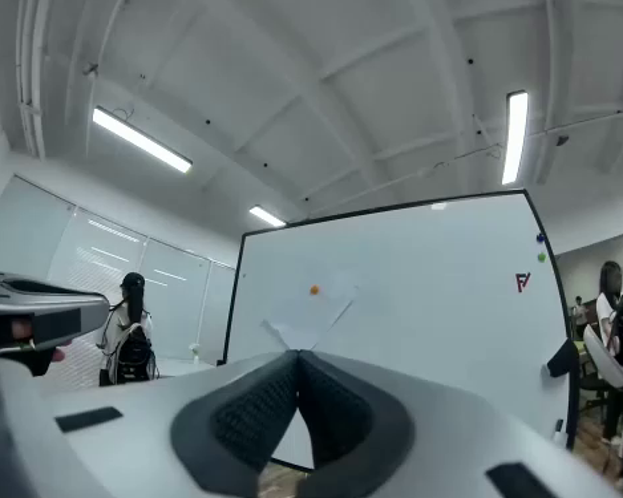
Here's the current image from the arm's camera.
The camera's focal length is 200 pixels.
Distance of the whiteboard near (429,299) relative to the paper near (315,322), in feet? Format: JSON -> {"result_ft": 1.2}
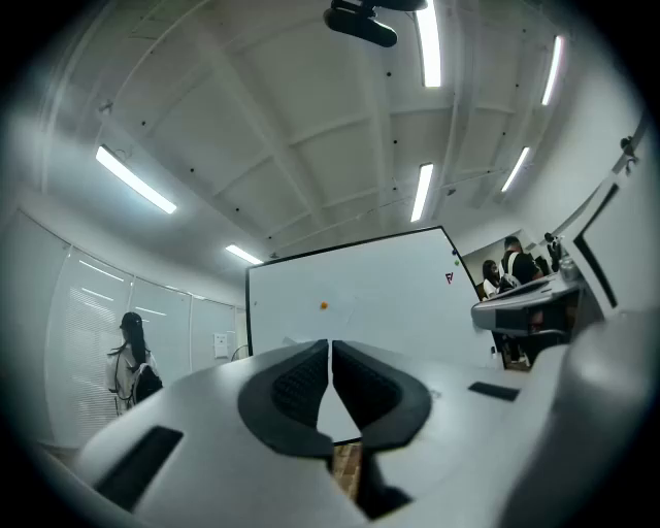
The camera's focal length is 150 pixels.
Distance of the whiteboard near (382,300) relative to the surface at (372,143), in feet? Format: JSON -> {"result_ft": 9.2}
